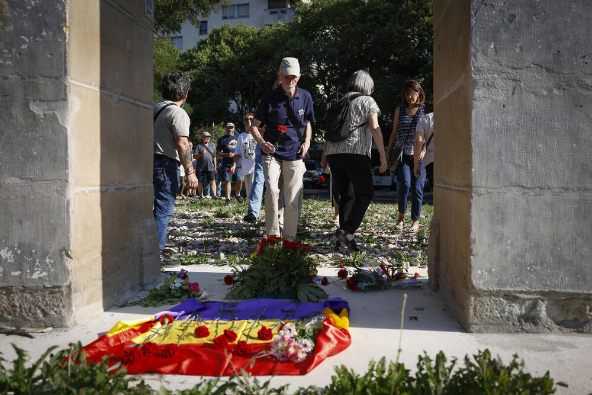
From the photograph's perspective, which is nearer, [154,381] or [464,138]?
[154,381]

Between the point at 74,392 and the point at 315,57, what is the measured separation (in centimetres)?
2720

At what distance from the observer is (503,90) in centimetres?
329

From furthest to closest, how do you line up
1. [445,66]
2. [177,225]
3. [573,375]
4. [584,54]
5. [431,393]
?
[177,225], [445,66], [584,54], [573,375], [431,393]

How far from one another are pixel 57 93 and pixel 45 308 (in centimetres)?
147

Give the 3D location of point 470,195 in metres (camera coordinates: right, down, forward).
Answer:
(1.15, -0.01, 3.33)

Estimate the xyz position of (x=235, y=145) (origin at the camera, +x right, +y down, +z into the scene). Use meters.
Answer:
(-1.80, -1.53, 14.95)

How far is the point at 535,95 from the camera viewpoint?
326 cm

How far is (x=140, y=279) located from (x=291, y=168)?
7.83ft

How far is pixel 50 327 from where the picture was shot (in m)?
3.45

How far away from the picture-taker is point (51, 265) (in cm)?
344

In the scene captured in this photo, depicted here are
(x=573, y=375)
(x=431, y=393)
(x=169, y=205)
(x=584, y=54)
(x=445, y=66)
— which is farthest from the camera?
(x=169, y=205)

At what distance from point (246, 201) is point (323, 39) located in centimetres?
1745

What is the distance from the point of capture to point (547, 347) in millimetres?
3047

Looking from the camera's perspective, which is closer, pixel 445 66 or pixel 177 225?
pixel 445 66

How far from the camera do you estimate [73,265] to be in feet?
11.4

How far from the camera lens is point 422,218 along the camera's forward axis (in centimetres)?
1054

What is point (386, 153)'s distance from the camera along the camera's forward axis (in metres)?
8.40

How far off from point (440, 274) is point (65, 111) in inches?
126

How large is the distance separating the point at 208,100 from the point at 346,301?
3492 cm

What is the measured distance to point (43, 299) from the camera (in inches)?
136

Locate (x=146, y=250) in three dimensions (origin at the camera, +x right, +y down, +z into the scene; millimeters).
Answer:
(-1387, 489, 4684)

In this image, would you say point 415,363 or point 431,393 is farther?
point 415,363
